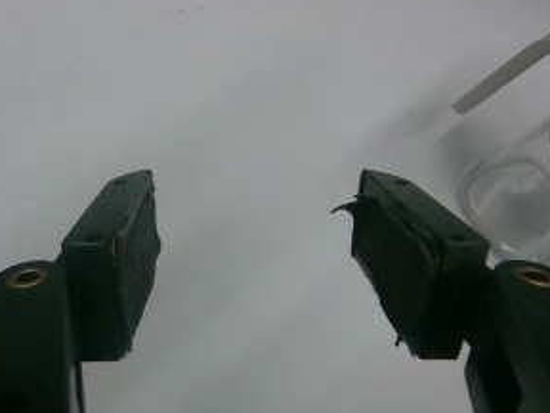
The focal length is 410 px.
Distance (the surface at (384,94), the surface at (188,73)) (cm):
13
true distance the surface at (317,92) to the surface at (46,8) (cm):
18
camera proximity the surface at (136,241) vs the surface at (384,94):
surface at (136,241)
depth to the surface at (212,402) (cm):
19
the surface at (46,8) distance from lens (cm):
24
